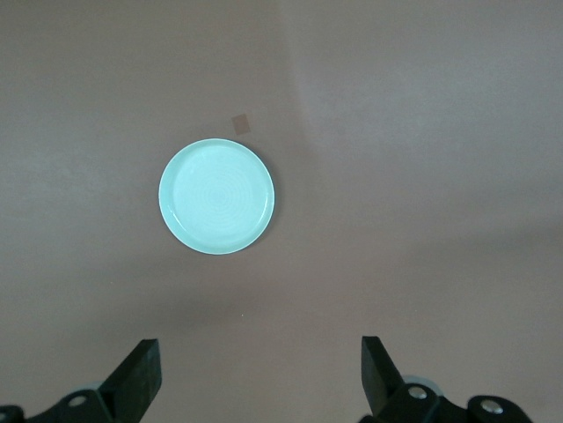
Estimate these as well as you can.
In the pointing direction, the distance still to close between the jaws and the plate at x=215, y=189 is 0.400 m.
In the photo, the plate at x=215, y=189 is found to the left of the gripper.
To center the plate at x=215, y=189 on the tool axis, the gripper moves 0.102 m to the left and 0.069 m up.
